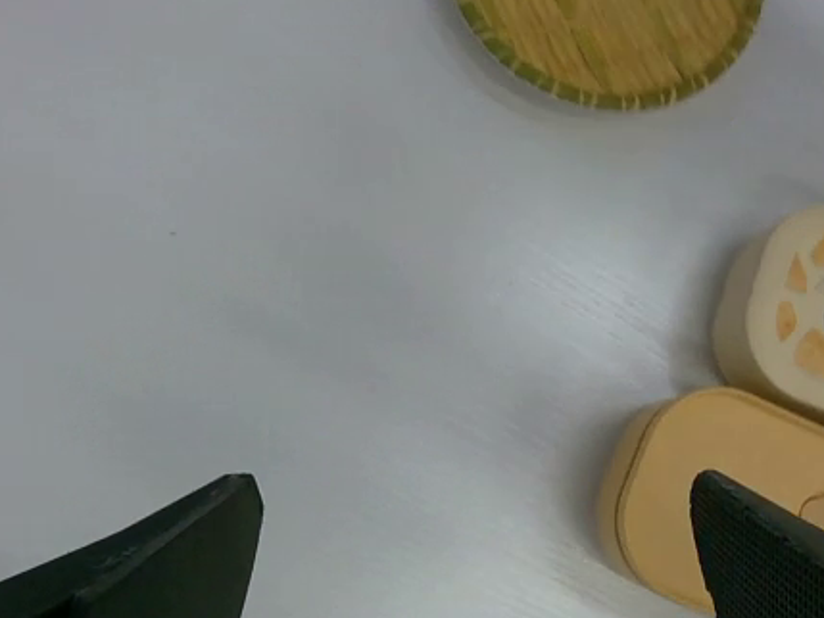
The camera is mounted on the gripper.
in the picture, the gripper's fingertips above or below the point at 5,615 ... Above.
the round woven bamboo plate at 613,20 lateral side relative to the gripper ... Right.
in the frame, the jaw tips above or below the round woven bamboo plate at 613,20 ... Below.
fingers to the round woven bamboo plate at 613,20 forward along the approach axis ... 13 inches.
